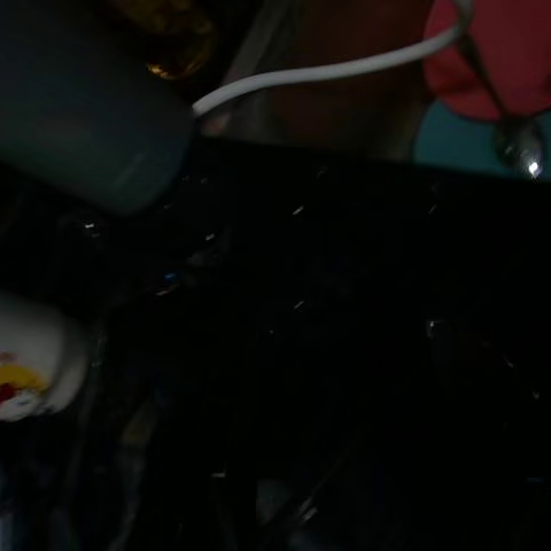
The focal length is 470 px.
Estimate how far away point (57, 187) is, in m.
0.345
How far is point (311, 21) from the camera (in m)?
0.422
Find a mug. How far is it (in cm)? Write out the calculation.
Pixel: (16, 355)
Opposite edges: (16, 296), (16, 419)
Size in the image = 419 - 296 = 123 px
Actual size ~ 8.2 cm
Depth = focal length * actual size / size in the image = 470 * 8.2 / 123 = 31.3 cm
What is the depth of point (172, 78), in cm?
41.4
